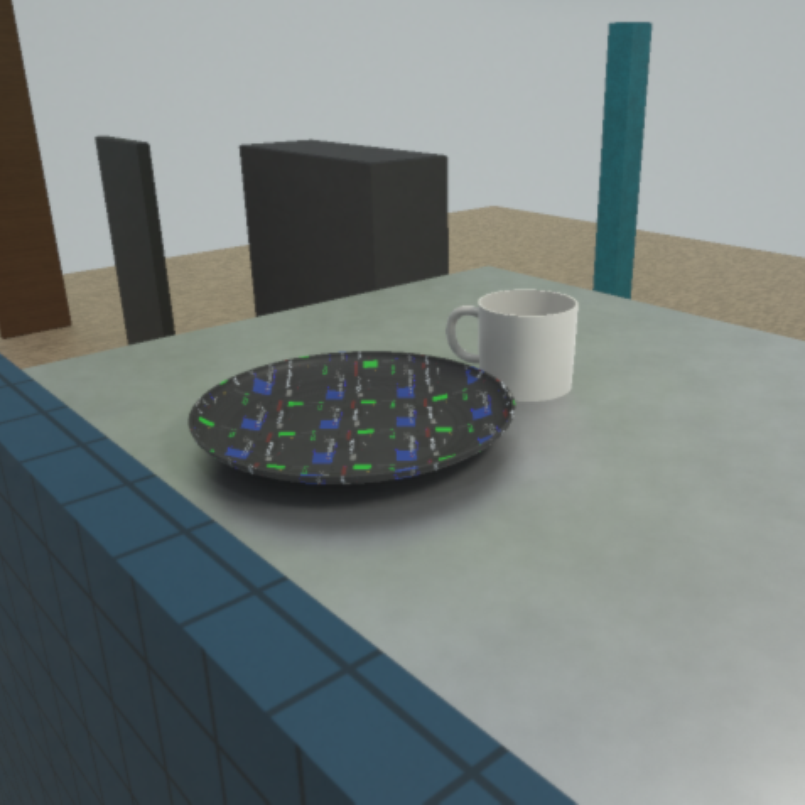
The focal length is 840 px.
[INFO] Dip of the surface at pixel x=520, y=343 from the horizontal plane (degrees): 89°
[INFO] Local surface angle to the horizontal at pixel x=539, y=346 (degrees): 89°
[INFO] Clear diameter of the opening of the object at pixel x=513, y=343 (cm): 9 centimetres
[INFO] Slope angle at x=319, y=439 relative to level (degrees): 0°
